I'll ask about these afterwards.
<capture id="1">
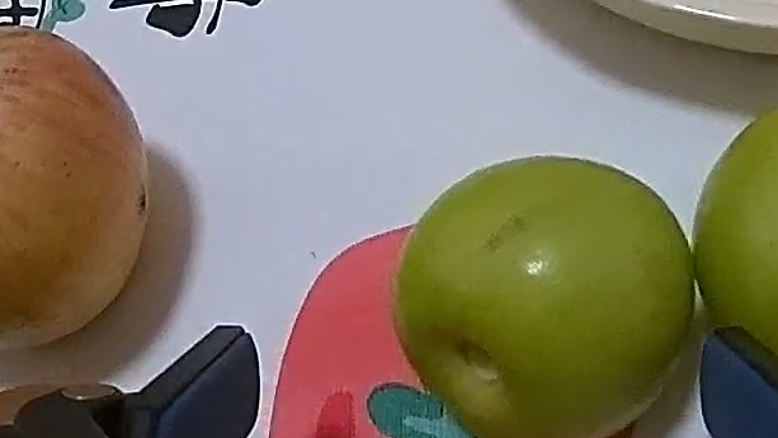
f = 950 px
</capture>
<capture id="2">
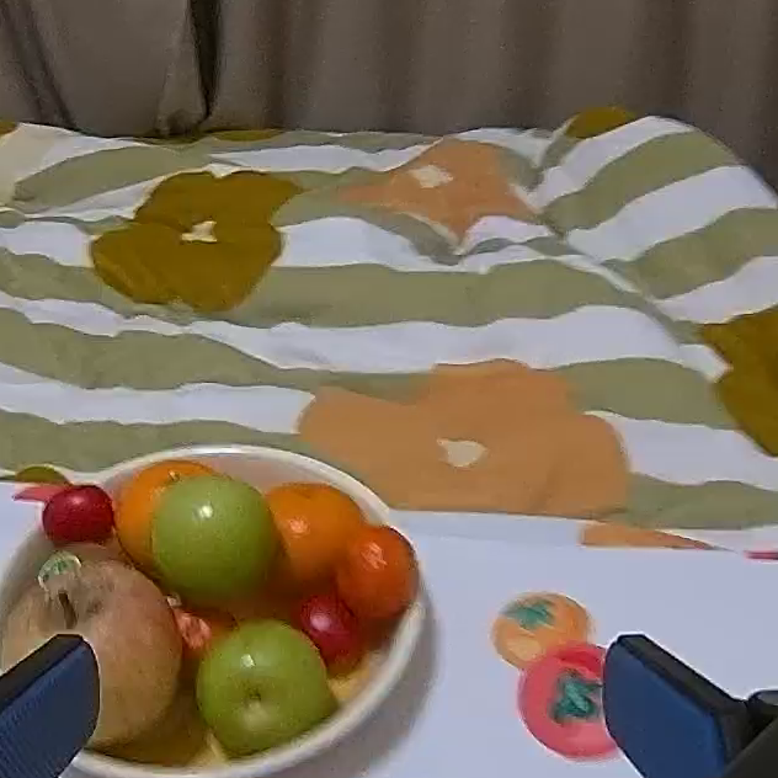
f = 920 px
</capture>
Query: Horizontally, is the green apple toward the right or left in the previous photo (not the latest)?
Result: Right
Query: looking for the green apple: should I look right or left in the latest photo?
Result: Left
